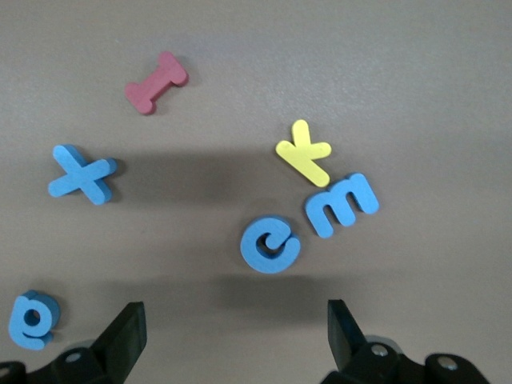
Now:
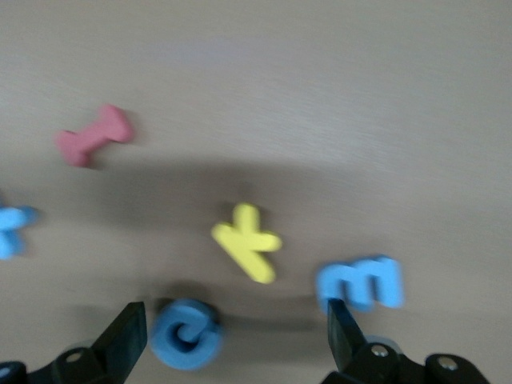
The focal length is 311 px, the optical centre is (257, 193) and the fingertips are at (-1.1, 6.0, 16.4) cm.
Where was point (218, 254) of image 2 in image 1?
[281, 170]
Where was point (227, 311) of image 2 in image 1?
[300, 220]
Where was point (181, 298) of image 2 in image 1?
[259, 215]
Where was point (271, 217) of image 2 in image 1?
[318, 130]
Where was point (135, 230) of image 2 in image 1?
[205, 161]
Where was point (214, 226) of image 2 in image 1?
[278, 144]
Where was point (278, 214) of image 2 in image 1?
[324, 128]
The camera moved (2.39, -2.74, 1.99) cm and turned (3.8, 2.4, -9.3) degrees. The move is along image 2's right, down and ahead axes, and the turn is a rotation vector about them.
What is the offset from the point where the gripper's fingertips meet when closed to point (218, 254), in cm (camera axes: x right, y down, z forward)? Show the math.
Same point in image 1: (281, 170)
Lens distortion: small
Corrected for the turn = (281, 170) rotated by (-3.8, -2.4, 9.3) degrees = (270, 194)
Shift in y = 194 - 254 = -60 px
Pixels from centre = 194 - 193 = 1 px
Depth = (focal length * move down - pixels from centre * move ahead) / shift = (311 * (-2.74) - 1 * 1.99) / (-60) = (-852.14 - 1.99) / (-60) = -854.13 / (-60) = 14.2 cm
Right of the camera = (x - centre x) * depth / focal length = (218 - 257) * 14.2 / 311 = -1.8 cm
Down from the camera = (y - centre y) * depth / focal length = (254 - 193) * 14.2 / 311 = 2.8 cm
From the fingertips = (right, down, depth) - fingertips = (-1.8, 2.8, 14.2) - (-1.1, 6.0, 16.4) = (-0.7, -3.2, -2.2) cm
Between the fingers? no
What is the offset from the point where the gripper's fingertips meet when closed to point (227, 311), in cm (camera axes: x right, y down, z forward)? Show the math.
Same point in image 1: (300, 220)
Lens distortion: small
Corrected for the turn = (300, 220) rotated by (-3.8, -2.4, 9.3) degrees = (281, 246)
Shift in y = 246 - 311 = -65 px
Pixels from centre = 246 - 193 = 53 px
Depth = (focal length * move down - pixels from centre * move ahead) / shift = (311 * (-2.74) - 53 * 1.99) / (-65) = (-852.14 - 105.47) / (-65) = -957.61 / (-65) = 14.7 cm
Right of the camera = (x - centre x) * depth / focal length = (227 - 257) * 14.7 / 311 = -1.4 cm
Down from the camera = (y - centre y) * depth / focal length = (311 - 193) * 14.7 / 311 = 5.6 cm
From the fingertips = (right, down, depth) - fingertips = (-1.4, 5.6, 14.7) - (-1.1, 6.0, 16.4) = (-0.3, -0.4, -1.7) cm
Between the fingers? yes
